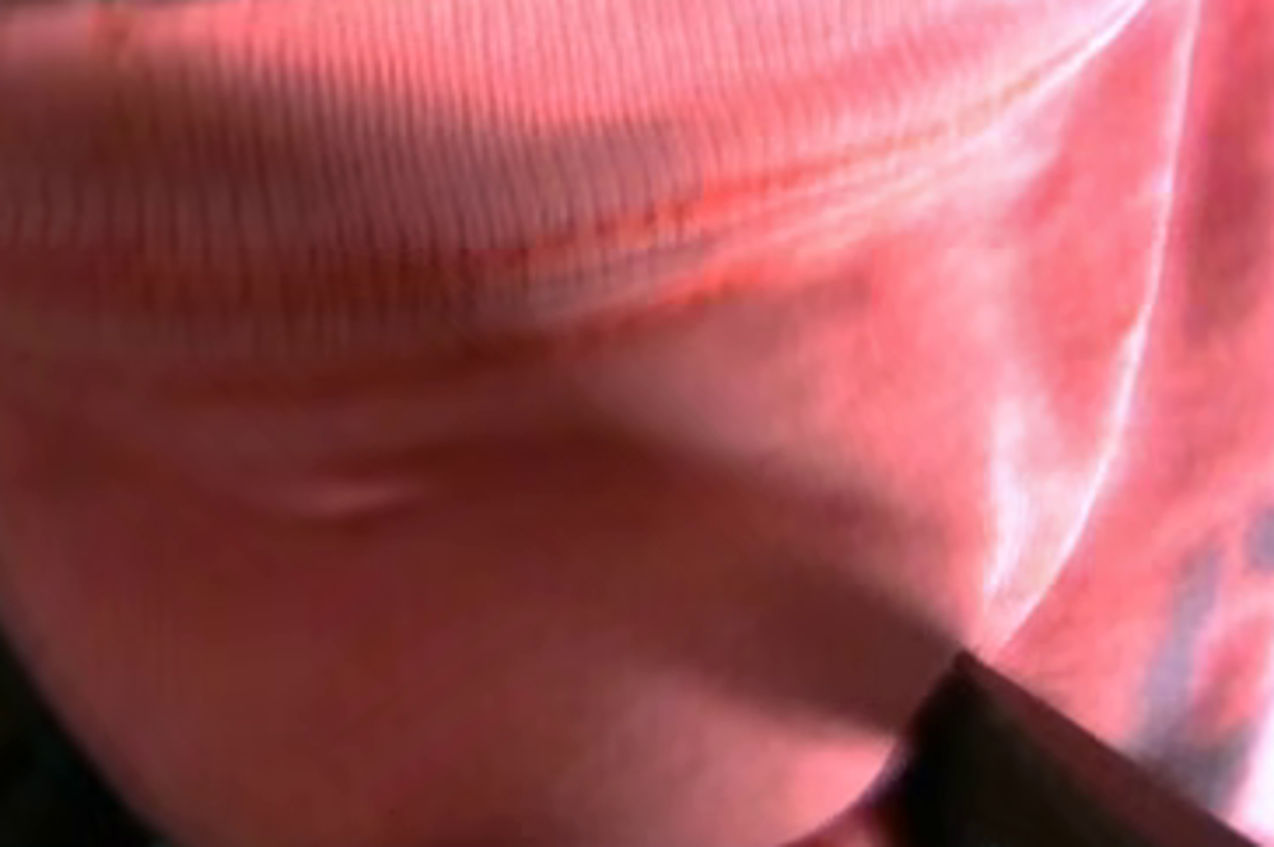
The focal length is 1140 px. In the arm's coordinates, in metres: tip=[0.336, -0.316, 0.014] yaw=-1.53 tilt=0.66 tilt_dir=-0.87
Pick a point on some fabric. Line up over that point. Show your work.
Fabric: at (432, 593)
Going straight down, the gripper lands at: (533, 722)
Offset right in the picture ≈ -0.016 m
Offset up in the picture ≈ 0.018 m
Picture right, in the arm's axes = (cos(yaw), sin(yaw)) = (cos(-1.53), sin(-1.53)) = (0.041, -0.999)
Picture up, in the arm's axes = (-sin(yaw), cos(yaw)) = (0.999, 0.041)
Move = offset right × picture right + offset up × picture up = -0.016 × (0.041, -0.999) + 0.018 × (0.999, 0.041) = (0.017, 0.017) m
Target = tip + move = (0.336, -0.316) + (0.017, 0.017) = (0.353, -0.299) m
Length of the move = √(0.017² + 0.017²) = 0.024 m
Lined up before moving (within 0.02 m)? 0.024 ≥ 0.02, so no
